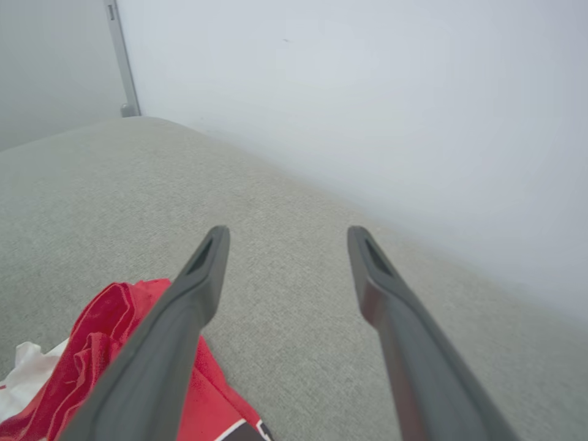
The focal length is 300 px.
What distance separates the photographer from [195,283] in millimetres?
80

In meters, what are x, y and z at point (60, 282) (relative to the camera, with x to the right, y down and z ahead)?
(-0.221, 0.059, 0.271)

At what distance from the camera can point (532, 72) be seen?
349 mm

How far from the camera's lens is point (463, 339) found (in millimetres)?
269

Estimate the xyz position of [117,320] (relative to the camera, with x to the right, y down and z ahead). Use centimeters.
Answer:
(-12.0, 6.8, 19.7)

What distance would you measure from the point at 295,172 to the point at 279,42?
0.252 meters

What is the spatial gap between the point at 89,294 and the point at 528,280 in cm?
57.7

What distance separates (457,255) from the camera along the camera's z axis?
508mm

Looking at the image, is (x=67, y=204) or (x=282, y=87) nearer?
(x=67, y=204)

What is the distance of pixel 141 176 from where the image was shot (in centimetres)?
41.7

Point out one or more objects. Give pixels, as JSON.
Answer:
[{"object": "garment", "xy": [103, 362]}]

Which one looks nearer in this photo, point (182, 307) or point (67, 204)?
point (182, 307)

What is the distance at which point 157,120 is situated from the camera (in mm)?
630

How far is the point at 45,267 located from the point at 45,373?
5.07 inches

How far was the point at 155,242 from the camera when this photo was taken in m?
0.319

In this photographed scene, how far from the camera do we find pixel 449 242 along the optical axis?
50.8 cm

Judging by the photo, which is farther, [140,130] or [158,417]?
[140,130]

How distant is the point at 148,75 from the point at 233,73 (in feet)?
1.281
